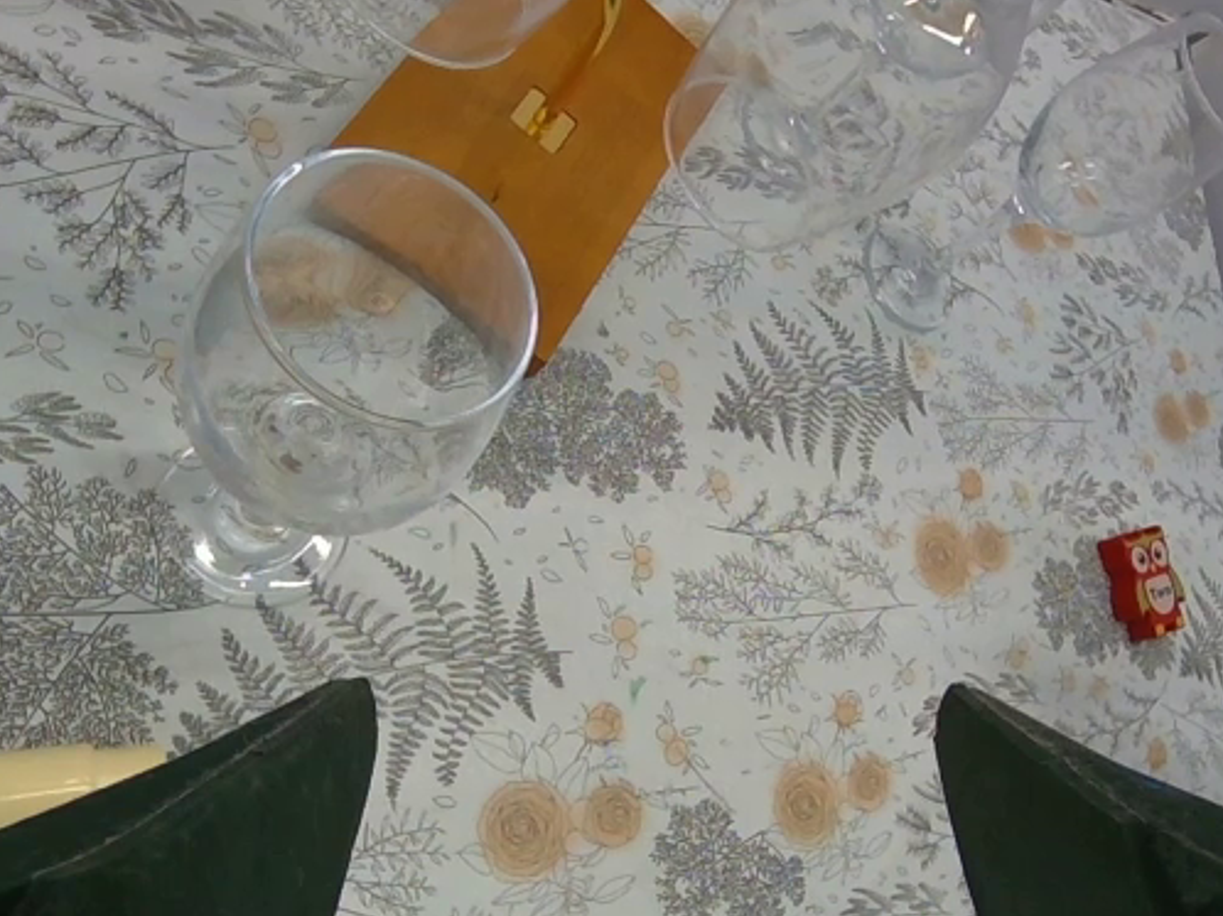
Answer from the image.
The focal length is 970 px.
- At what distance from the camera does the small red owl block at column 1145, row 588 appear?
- approx. 614 millimeters
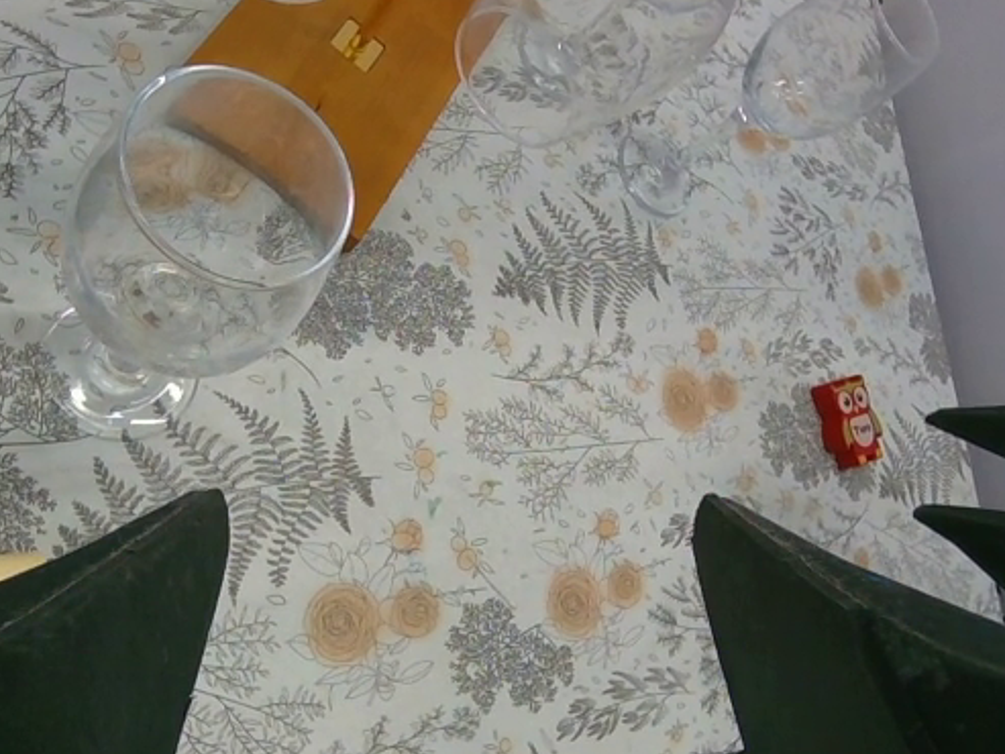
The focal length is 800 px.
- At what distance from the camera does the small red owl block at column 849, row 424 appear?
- approx. 625 millimeters
